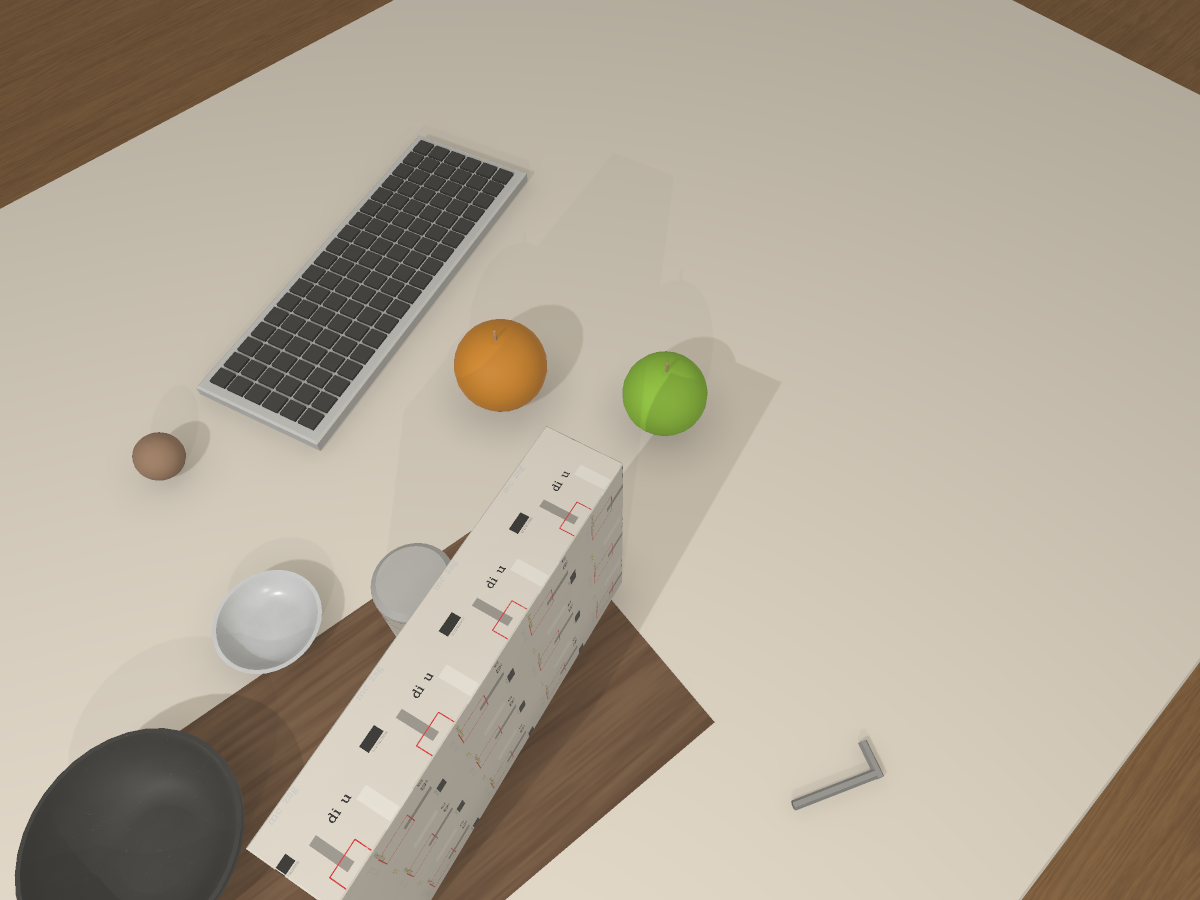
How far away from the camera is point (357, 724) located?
45.8 centimetres

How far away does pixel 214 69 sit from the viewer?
196.0 centimetres

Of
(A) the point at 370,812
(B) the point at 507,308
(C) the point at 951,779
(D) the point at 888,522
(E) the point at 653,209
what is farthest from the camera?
(E) the point at 653,209

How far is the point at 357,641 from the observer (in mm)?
675

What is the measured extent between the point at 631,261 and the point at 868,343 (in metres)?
0.235

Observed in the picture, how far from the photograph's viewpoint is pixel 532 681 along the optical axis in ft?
1.872

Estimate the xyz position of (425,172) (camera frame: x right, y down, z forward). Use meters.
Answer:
(-0.176, -0.281, 0.905)

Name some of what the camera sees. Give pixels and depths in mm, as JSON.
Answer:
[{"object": "box", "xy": [457, 687], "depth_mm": 466}]

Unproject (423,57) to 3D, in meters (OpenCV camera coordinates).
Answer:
(-0.202, -0.449, 1.023)

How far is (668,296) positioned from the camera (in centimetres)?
83.9

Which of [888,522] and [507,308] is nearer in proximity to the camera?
[888,522]

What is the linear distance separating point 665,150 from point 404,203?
0.277 m

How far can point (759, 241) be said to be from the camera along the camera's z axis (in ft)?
2.862

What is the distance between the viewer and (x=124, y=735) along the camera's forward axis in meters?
0.597

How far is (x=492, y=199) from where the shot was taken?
0.884m

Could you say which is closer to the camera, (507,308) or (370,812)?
(370,812)

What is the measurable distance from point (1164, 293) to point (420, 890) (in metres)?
0.809

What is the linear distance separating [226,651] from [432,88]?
65.2 centimetres
